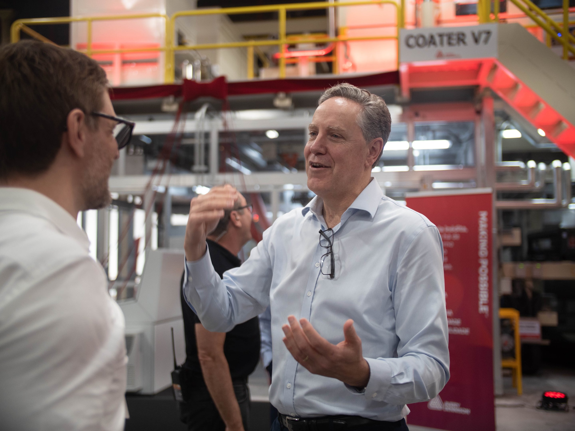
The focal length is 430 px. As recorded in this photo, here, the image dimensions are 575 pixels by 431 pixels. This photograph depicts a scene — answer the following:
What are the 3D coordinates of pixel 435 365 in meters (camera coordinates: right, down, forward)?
(0.41, 0.42, 1.20)

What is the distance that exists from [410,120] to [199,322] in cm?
460

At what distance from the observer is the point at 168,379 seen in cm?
530

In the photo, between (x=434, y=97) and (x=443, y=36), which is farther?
(x=434, y=97)

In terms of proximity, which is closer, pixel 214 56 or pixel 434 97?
pixel 434 97

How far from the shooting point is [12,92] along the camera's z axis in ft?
2.50

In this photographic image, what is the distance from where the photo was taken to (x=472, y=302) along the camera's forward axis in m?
3.95

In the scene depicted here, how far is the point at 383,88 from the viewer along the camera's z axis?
18.1 ft

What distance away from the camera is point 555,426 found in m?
4.30

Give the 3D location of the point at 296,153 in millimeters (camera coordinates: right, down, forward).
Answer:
(140, -982, 6750)

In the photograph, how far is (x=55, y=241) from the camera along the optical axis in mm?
661

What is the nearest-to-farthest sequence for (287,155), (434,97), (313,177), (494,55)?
(313,177)
(494,55)
(434,97)
(287,155)

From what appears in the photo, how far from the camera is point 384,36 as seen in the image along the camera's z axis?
6543 millimetres

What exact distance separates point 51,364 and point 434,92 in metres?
5.87

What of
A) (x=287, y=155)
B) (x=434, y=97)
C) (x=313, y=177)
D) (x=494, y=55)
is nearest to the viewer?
(x=313, y=177)

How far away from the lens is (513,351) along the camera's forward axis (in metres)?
5.52

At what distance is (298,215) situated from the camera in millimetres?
1674

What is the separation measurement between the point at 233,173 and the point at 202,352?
4441mm

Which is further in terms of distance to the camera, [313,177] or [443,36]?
[443,36]

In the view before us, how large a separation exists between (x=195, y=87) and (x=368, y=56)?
9.68 ft

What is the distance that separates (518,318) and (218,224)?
5.18m

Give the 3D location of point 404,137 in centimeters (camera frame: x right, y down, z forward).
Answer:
(170, -114, 621)

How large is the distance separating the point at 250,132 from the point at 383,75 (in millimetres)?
2154
